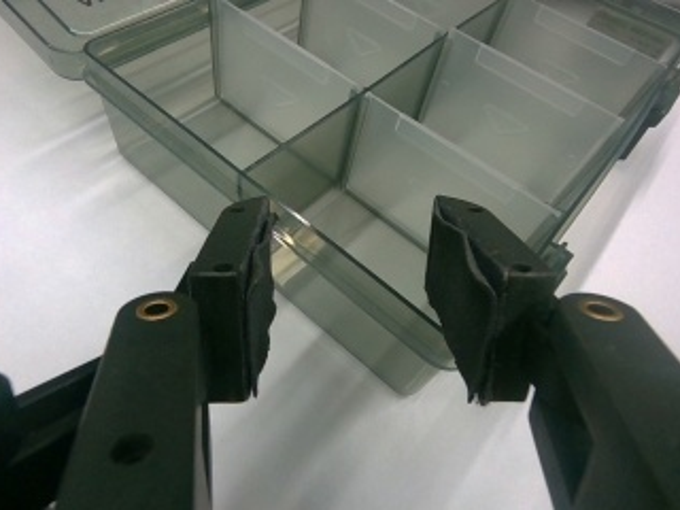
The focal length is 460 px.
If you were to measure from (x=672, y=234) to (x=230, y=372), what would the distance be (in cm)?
18.0

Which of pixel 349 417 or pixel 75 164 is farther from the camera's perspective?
pixel 75 164

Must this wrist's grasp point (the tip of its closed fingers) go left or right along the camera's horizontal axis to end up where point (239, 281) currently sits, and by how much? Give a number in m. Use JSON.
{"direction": "left", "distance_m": 0.020}

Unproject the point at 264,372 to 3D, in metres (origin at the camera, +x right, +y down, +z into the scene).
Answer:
(-0.020, 0.032, 0.123)

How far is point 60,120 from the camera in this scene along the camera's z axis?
0.536 ft

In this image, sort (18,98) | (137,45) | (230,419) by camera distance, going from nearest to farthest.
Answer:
(230,419) < (137,45) < (18,98)

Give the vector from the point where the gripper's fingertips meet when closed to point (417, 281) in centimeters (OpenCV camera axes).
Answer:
(1.9, 0.2, 3.5)

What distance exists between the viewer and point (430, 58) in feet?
0.521

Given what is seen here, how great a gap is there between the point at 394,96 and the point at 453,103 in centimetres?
2.9

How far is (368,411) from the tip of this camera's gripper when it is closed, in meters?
0.036

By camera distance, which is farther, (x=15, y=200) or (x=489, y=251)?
(x=15, y=200)

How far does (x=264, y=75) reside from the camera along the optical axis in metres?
0.154

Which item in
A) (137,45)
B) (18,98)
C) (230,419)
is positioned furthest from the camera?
(18,98)

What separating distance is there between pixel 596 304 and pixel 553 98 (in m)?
0.102

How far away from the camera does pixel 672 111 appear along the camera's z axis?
229mm

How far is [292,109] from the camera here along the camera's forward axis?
155 millimetres

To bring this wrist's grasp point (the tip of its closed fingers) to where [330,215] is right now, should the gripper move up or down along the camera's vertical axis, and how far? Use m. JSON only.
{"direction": "up", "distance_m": 0.020}

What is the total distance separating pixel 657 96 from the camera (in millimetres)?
164

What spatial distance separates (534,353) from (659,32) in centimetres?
19.8

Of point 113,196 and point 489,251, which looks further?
point 113,196

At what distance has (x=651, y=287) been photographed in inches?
6.37

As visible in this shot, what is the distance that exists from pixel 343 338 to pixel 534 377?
0.064 metres

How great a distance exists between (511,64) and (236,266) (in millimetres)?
124

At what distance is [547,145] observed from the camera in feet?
0.520

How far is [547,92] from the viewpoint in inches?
5.82

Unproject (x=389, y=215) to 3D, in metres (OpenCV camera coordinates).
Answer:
(0.017, -0.013, 0.156)

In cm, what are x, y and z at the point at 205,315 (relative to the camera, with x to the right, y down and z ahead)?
(-2.1, 0.9, 6.9)
